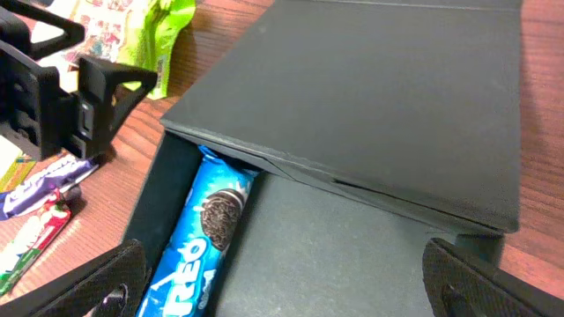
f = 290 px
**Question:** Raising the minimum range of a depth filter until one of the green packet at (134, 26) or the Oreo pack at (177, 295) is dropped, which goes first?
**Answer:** the Oreo pack

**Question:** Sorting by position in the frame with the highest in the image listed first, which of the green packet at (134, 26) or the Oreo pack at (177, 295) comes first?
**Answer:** the green packet

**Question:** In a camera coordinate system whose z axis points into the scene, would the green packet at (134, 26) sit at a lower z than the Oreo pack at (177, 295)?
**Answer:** no

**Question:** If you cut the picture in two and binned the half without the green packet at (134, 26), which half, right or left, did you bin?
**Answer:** right

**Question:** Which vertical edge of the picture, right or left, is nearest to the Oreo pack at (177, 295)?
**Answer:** left

